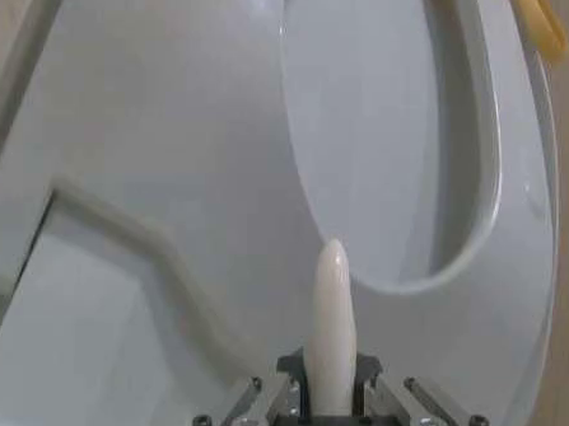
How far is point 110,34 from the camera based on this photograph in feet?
0.673

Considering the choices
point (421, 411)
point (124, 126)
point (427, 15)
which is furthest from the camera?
point (427, 15)

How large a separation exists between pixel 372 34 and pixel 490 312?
20.3 cm

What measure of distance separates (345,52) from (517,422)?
27.2cm

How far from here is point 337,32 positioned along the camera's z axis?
0.349 m

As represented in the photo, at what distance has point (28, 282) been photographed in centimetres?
21.2

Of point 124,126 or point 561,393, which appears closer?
point 124,126

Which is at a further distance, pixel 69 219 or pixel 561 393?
pixel 561 393

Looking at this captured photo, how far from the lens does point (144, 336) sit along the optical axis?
237 mm

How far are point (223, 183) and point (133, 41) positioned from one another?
2.66 inches

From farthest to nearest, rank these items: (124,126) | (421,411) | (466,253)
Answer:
(466,253) > (124,126) > (421,411)

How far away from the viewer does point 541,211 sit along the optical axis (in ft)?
1.106

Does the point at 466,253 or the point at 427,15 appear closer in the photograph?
the point at 466,253

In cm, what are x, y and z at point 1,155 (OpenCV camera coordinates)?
(-12.8, -1.9, 19.8)

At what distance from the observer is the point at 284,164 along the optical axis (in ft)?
0.777

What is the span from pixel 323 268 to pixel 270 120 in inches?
3.34

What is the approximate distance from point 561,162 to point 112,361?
686 millimetres

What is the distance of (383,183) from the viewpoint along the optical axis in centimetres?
35.8

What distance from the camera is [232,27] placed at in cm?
22.6

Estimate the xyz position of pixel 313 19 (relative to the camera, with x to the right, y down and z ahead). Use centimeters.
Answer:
(2.4, -11.6, 33.6)

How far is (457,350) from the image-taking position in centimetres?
29.6

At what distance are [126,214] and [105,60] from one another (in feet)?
0.188

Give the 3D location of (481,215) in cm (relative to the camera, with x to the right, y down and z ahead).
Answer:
(15.5, 0.1, 31.6)
